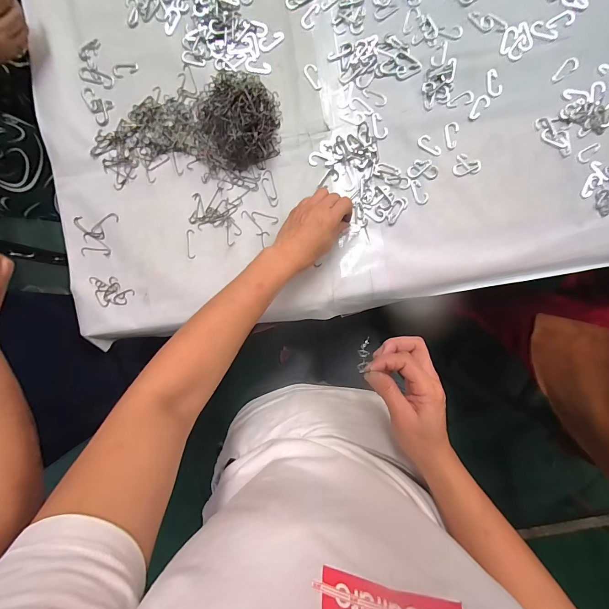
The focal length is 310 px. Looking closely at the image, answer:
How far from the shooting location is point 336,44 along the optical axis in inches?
17.66

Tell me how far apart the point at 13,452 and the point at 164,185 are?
0.38m

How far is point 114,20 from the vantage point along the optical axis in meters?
0.46

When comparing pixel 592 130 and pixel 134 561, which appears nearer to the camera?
pixel 134 561

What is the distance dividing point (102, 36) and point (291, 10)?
0.28m

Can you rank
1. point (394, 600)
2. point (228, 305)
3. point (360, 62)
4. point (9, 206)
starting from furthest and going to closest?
point (9, 206), point (360, 62), point (228, 305), point (394, 600)

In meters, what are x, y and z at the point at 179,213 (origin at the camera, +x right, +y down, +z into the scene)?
(-0.186, -0.136, 0.464)

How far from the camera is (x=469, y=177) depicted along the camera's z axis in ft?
1.47

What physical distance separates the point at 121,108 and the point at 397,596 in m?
0.63

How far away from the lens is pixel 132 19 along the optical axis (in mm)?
462

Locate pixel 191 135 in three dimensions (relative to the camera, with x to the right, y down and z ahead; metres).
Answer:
(-0.167, -0.249, 0.460)

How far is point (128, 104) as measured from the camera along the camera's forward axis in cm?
46.5

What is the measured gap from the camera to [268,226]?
0.46 metres

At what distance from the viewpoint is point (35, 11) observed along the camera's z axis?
47.4 centimetres

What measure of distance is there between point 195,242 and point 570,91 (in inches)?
22.48

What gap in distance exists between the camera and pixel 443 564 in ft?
0.64

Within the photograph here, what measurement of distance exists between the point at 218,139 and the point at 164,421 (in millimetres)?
367

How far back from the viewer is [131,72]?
0.47 m

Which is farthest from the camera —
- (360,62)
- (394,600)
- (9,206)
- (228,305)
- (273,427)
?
(9,206)

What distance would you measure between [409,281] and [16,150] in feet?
2.37

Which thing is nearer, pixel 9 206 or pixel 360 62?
pixel 360 62

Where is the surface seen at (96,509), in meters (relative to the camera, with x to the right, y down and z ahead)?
(-0.120, 0.118, 0.180)

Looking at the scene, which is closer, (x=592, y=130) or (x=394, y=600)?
(x=394, y=600)
